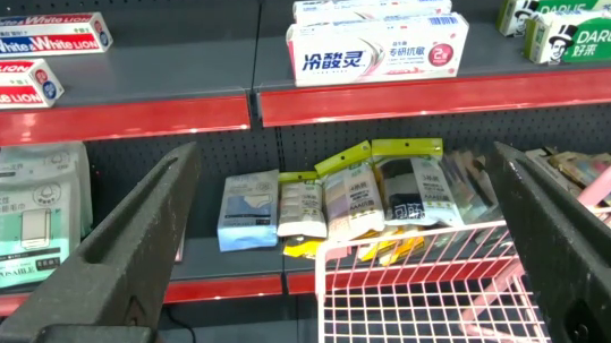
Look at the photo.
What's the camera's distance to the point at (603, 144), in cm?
92.8 centimetres from the camera.
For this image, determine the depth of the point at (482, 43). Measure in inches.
Approximately 19.0 inches.
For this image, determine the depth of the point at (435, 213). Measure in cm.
Close to 69.6 centimetres.
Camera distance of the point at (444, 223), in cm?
I'd say 69.5 centimetres.
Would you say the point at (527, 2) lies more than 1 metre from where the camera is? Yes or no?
No
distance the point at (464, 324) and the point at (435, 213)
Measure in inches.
approx 10.1 inches
